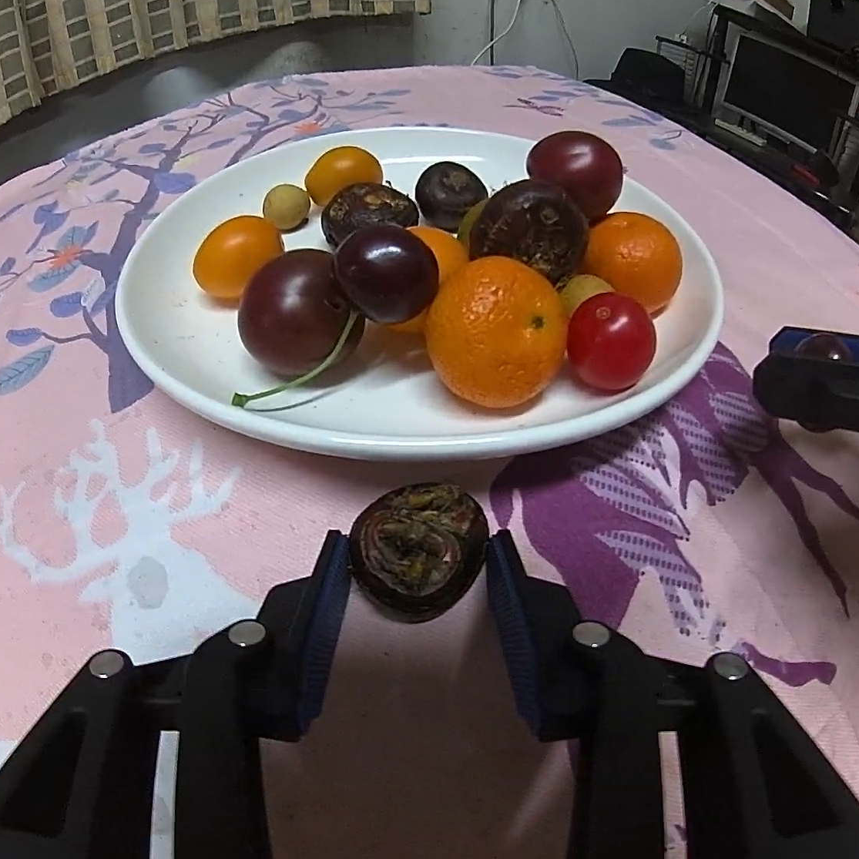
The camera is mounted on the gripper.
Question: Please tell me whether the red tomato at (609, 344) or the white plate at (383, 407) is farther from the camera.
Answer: The white plate

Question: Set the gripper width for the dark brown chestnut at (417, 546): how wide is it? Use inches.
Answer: 1.4 in

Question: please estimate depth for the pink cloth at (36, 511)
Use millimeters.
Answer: 128 mm

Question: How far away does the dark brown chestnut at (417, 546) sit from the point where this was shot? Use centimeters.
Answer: 11.1 cm

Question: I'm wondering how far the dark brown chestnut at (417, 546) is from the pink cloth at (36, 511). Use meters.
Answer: 0.137 m

